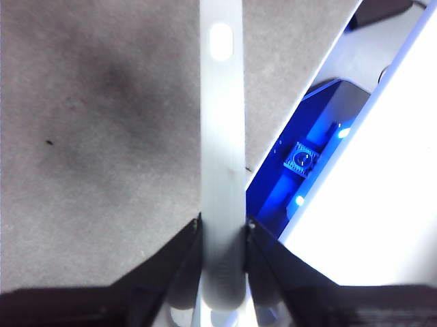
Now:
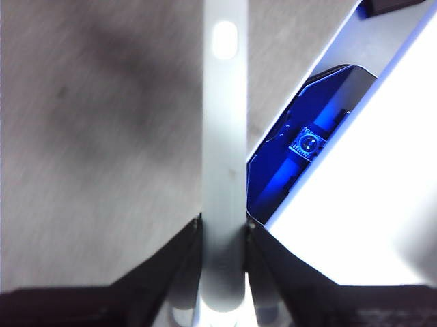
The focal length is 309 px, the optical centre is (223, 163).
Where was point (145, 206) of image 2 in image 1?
[138, 251]
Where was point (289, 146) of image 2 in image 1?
[284, 163]
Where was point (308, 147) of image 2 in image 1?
[302, 163]
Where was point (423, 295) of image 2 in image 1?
on the gripper
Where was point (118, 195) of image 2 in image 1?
[110, 243]
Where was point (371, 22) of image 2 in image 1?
[356, 34]
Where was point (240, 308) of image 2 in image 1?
moved
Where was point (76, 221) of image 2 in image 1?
[68, 271]
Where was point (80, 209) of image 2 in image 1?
[73, 259]
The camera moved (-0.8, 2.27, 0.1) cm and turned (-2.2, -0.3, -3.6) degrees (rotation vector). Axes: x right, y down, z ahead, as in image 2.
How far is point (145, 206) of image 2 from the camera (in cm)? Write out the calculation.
Match in image 1: (138, 251)
Lens distortion: small
With the camera's turn undone = (138, 251) rotated by (2.2, 0.3, 3.6) degrees = (136, 233)
Disparity in y = 233 - 206 = 27 px
Pixels from centre = 233 - 163 = 70 px
Depth = (focal length * move down - pixels from centre * move ahead) / disparity = (309 * 2.27 - 70 * 0.1) / 27 = (701.43 - 7) / 27 = 694.43 / 27 = 25.7 cm
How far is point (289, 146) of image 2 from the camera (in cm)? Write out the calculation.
Match in image 1: (284, 163)
Lens distortion: small
With the camera's turn undone = (284, 163) rotated by (2.2, 0.3, 3.6) degrees = (286, 155)
Disparity in y = 155 - 146 = 9 px, too small to triangulate
Depth by eye: about 83.0 cm
